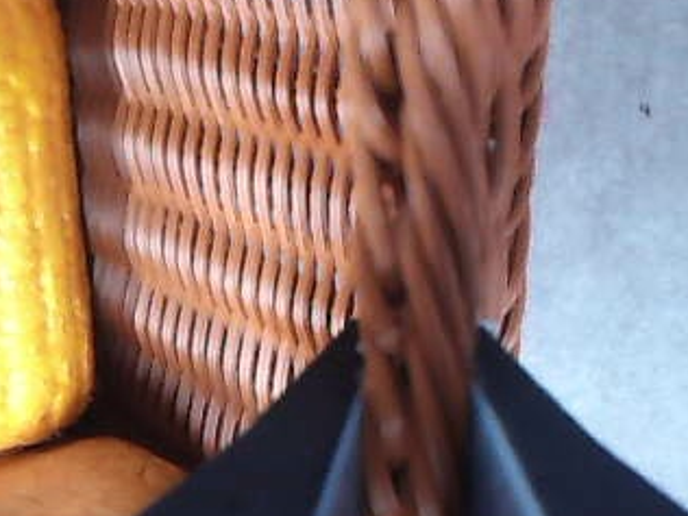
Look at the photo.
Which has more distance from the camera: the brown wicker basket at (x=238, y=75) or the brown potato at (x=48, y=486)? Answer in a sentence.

In this photo, of the brown potato at (x=48, y=486) and the brown wicker basket at (x=238, y=75), the more distant one is the brown potato.

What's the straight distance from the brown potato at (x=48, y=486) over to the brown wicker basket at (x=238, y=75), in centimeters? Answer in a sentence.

Going straight from the brown potato at (x=48, y=486) to the brown wicker basket at (x=238, y=75) covers 10.1 centimeters.

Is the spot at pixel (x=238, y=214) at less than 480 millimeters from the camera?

Yes

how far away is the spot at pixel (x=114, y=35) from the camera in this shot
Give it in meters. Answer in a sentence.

From the viewpoint of this photo, the spot at pixel (x=114, y=35) is 0.217 meters away.

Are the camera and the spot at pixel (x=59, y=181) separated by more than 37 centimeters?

No

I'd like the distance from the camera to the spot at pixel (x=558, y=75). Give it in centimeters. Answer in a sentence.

The distance between the lens and the spot at pixel (x=558, y=75) is 32.4 centimeters.

